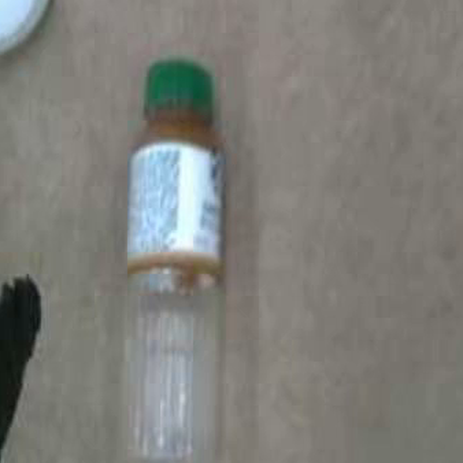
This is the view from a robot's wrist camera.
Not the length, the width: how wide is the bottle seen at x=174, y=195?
About 5.1 centimeters
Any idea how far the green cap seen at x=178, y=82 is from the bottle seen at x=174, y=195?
About 4.8 centimeters
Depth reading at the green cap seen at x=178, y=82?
About 36.8 centimeters
